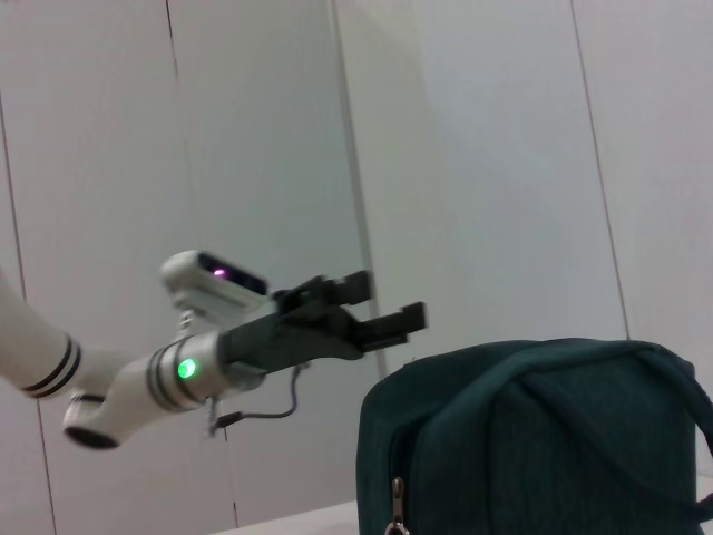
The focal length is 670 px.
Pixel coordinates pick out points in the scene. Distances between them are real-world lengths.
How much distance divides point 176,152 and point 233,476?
0.710 meters

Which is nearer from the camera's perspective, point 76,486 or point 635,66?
point 635,66

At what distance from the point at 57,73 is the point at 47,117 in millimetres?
96

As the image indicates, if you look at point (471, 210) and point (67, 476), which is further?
point (67, 476)

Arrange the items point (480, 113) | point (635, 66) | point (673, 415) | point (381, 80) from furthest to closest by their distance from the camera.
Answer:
point (381, 80) → point (480, 113) → point (635, 66) → point (673, 415)

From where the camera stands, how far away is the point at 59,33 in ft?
4.670

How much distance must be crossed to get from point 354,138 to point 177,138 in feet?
1.251

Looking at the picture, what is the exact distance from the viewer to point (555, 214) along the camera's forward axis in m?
0.847

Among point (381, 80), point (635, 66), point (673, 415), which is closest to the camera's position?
point (673, 415)

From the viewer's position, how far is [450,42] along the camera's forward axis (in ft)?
3.353

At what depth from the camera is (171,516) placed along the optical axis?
1.450 metres

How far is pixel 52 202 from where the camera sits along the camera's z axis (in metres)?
1.416

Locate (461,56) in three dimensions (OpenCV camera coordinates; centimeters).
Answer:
(14.4, -31.5, 100.0)

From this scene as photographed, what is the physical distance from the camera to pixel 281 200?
4.868 ft

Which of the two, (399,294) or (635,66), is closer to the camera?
(635,66)

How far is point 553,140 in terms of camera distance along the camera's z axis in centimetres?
83.4

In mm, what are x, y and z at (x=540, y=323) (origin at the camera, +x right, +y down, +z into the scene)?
(236, 72, 901)

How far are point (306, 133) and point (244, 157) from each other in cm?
14.8

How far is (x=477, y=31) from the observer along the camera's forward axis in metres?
0.954

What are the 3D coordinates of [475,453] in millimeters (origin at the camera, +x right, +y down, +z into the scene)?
(62, 102, 377)

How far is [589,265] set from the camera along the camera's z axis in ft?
2.632

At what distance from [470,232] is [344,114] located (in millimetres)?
586

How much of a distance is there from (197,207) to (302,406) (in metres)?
0.489
